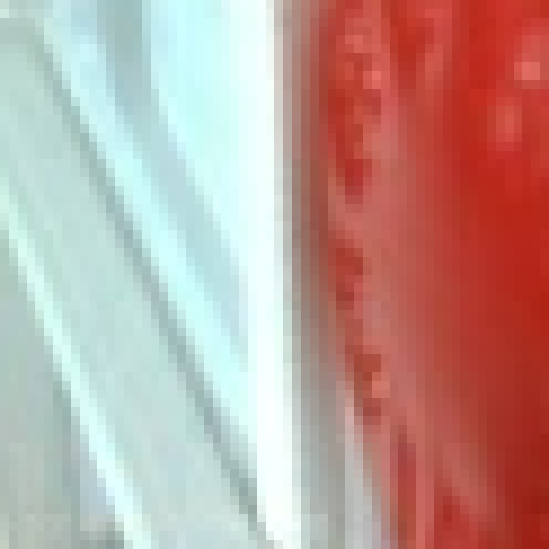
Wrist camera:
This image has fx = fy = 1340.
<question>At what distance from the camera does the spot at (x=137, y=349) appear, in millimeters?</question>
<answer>~136 millimeters</answer>
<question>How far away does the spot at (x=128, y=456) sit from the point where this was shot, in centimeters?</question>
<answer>~12.7 centimeters</answer>
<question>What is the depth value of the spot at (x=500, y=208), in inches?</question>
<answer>~2.5 inches</answer>
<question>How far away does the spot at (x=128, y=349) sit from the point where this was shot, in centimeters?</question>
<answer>~13.5 centimeters</answer>
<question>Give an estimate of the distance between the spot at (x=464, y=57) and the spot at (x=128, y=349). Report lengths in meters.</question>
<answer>~0.076 meters</answer>
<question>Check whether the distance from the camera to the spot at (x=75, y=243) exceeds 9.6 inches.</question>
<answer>No</answer>
